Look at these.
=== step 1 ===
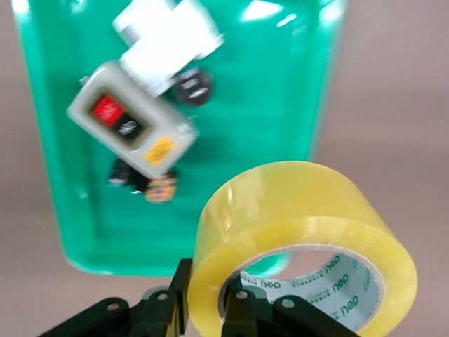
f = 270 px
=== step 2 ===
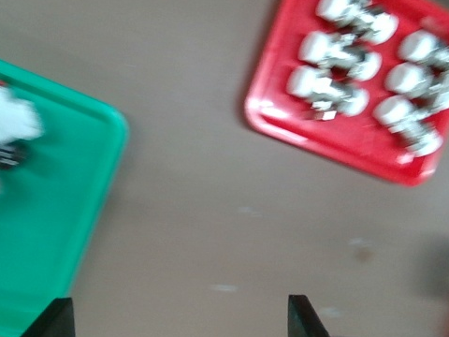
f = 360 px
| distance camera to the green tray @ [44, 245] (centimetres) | 47 |
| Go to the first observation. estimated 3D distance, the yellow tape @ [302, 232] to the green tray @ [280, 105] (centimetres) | 19 |
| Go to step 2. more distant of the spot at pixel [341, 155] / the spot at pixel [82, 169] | spot at pixel [341, 155] |
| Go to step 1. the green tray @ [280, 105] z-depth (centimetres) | 28 |
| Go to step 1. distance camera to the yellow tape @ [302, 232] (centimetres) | 11 |
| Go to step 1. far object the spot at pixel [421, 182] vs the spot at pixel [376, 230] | spot at pixel [421, 182] |
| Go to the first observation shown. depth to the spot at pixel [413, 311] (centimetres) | 42 |
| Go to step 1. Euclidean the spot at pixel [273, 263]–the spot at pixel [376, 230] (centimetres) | 24 |
